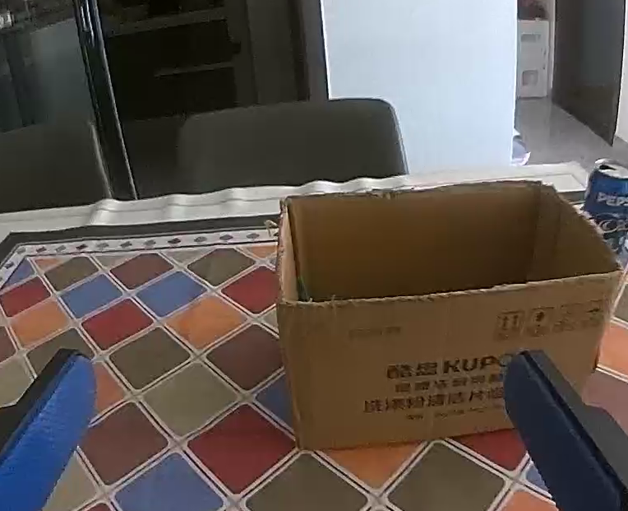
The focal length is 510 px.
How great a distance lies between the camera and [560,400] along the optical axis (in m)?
0.089

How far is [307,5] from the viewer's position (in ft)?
4.173

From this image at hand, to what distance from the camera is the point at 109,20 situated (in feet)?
10.097

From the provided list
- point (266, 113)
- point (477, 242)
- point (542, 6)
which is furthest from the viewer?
point (542, 6)

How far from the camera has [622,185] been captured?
47.8cm

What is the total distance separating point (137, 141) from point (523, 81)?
2.696 meters

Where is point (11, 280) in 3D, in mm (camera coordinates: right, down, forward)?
(-413, 42, 604)

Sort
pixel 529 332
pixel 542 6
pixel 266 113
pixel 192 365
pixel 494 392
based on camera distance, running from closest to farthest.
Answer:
pixel 529 332 < pixel 494 392 < pixel 192 365 < pixel 266 113 < pixel 542 6

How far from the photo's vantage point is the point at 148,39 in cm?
303.3

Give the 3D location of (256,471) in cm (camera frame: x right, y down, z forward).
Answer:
(-4.3, 16.6, 35.9)

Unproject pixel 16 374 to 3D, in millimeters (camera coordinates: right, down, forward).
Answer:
(-307, 131, 452)

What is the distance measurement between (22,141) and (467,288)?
840 millimetres

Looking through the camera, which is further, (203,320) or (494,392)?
(203,320)

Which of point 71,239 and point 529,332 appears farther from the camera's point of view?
point 71,239

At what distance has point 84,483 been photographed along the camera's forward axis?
348 mm

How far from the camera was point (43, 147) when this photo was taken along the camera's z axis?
847 millimetres

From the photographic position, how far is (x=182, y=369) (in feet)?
1.504

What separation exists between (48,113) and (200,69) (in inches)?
69.12

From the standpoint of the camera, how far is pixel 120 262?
0.623 meters

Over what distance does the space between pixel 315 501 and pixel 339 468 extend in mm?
33

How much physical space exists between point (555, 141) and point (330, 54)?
1904 mm

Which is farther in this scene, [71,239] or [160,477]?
[71,239]

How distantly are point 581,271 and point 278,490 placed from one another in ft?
0.916
